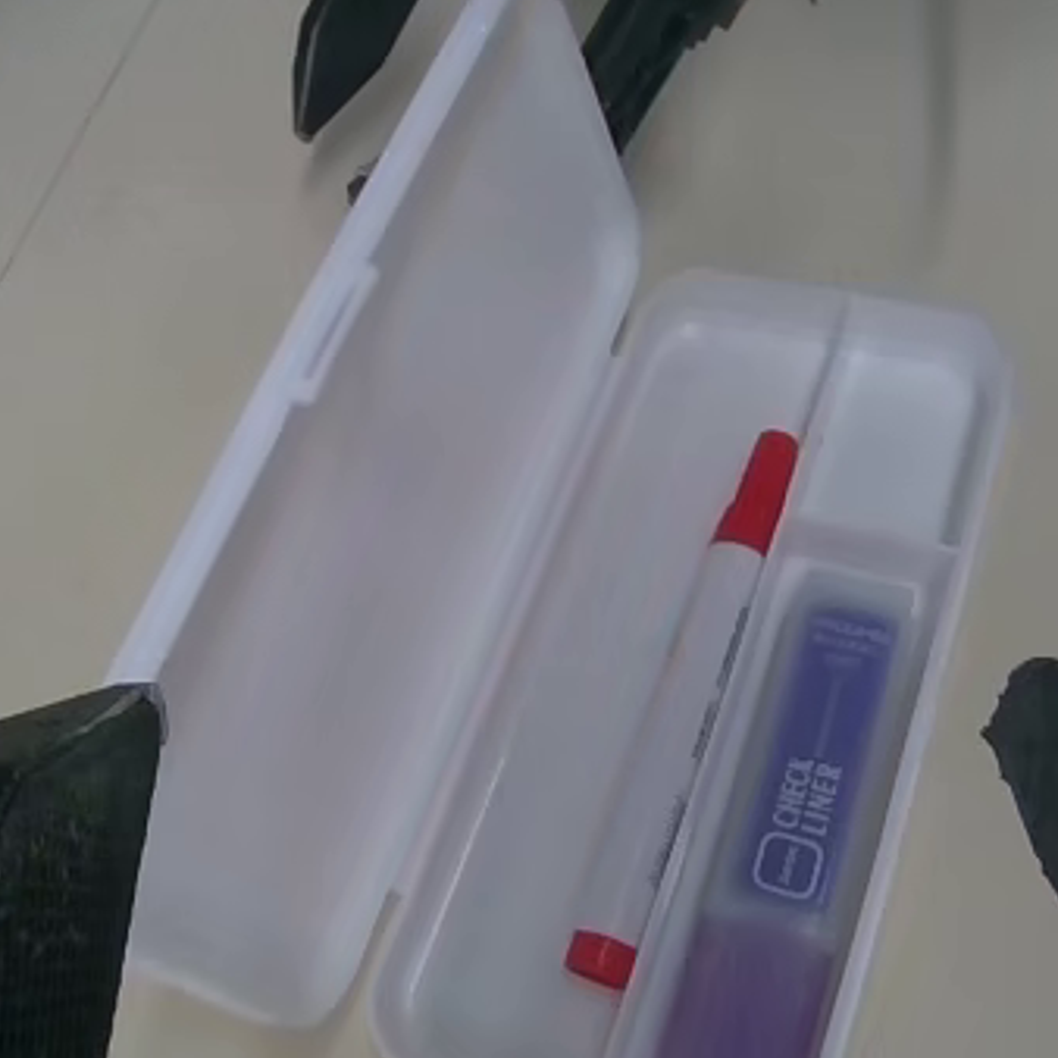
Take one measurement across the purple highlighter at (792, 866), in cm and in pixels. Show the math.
True span ≈ 2.6 cm
Edge pixels: (731, 848), (860, 887)
Span in pixels = sqrt((860 - 731)^2 + (887 - 848)^2) = 135 px
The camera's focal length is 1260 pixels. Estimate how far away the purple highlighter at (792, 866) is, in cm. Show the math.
Depth = focal length * true span / span in pixels = 1260 * 2.6 / 135 = 24.3 cm
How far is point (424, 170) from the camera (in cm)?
23.1
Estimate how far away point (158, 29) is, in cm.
43.0
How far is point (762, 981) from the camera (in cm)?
24.5
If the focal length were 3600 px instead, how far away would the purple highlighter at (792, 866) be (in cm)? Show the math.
Depth = focal length * true span / span in pixels = 3600 * 2.6 / 135 = 69.3 cm
